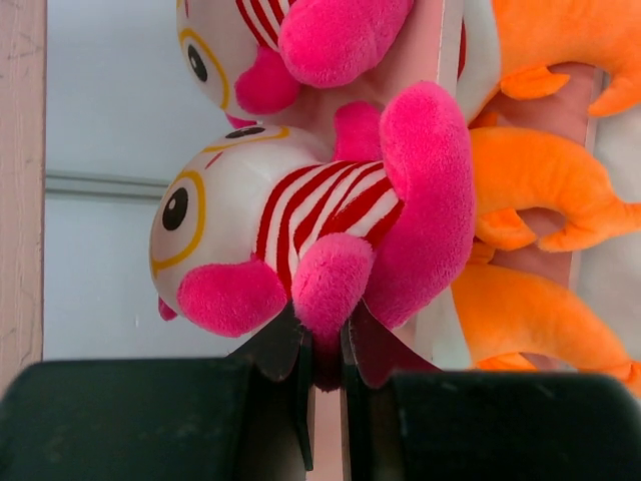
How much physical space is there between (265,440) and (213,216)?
0.442 feet

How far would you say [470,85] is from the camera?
0.280 metres

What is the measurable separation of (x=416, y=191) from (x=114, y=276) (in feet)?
1.533

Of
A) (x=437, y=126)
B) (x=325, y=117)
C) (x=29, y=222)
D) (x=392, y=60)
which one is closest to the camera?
(x=29, y=222)

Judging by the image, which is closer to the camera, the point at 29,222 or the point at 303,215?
the point at 29,222

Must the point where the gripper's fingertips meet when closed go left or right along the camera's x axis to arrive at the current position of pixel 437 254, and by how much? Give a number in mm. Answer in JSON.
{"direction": "right", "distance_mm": 39}

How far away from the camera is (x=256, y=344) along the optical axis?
0.287 feet

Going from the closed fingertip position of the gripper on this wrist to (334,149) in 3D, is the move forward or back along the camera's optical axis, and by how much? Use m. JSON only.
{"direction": "forward", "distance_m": 0.052}

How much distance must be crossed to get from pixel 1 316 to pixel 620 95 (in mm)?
332

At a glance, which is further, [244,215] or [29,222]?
[244,215]

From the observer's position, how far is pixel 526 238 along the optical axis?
0.910ft

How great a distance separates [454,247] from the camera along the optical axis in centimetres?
14.2

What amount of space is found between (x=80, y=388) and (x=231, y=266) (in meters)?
0.126

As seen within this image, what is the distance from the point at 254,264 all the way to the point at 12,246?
0.265 feet

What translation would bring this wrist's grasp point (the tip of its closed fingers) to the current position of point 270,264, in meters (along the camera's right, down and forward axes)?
(-0.023, -0.010, 0.010)

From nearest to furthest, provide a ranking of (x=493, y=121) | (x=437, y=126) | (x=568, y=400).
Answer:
(x=568, y=400), (x=437, y=126), (x=493, y=121)

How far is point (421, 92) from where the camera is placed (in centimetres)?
13.5

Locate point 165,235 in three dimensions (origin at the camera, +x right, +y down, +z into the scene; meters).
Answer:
(-0.078, -0.002, 0.190)

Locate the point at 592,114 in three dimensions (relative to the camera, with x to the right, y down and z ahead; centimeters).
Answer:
(18.1, -8.6, 26.3)

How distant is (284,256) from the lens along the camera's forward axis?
0.506 feet

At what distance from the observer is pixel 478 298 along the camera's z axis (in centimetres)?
27.8

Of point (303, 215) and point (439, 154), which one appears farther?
point (303, 215)

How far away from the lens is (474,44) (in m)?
0.264

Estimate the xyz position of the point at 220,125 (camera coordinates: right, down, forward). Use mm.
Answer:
(-161, -177, 601)

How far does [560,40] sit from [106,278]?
20.28 inches

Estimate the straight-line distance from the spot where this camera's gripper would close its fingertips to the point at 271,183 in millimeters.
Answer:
56

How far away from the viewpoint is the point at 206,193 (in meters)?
0.183
